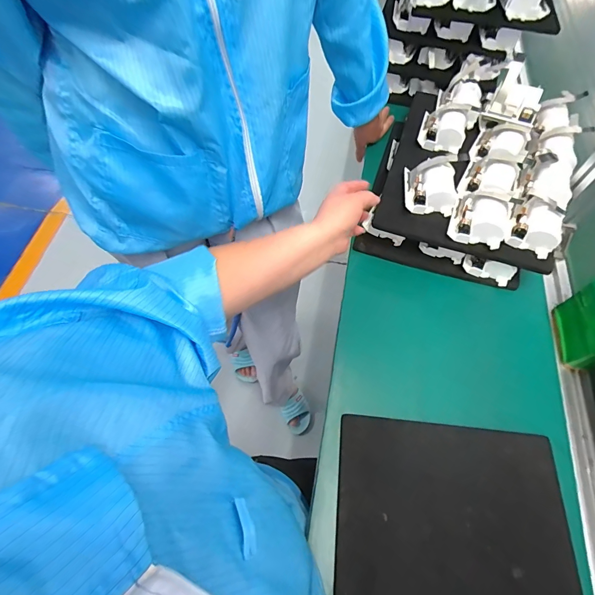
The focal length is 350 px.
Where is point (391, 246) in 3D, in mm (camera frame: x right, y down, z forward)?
(151, -82, 560)

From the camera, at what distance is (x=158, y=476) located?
0.724 feet

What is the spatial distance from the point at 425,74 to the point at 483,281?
0.473m

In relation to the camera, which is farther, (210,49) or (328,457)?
(328,457)

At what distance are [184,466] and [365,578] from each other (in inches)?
10.44

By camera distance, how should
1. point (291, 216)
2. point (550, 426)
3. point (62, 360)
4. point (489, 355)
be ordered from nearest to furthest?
1. point (62, 360)
2. point (550, 426)
3. point (489, 355)
4. point (291, 216)

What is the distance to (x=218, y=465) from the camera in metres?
0.258

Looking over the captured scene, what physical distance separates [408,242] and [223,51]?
361 millimetres

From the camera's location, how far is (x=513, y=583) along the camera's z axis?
1.166 feet

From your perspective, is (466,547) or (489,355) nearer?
(466,547)

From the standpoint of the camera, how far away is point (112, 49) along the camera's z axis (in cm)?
34.6

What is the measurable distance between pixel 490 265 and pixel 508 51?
1.463 feet

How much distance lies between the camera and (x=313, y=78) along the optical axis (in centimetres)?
107.4

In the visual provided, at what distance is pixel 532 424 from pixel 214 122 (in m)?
0.542

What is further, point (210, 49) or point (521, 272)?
point (521, 272)

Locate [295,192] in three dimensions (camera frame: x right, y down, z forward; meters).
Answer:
(-0.003, -0.167, 0.551)

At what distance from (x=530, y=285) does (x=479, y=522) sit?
34.5 cm

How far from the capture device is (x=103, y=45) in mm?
342

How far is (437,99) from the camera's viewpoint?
0.631 m

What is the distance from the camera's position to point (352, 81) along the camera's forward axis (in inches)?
22.00

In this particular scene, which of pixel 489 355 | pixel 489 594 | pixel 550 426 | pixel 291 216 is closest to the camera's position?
pixel 489 594

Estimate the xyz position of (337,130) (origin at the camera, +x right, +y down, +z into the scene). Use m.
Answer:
(0.140, -0.583, 1.209)

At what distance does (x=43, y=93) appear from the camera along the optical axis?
0.412 meters
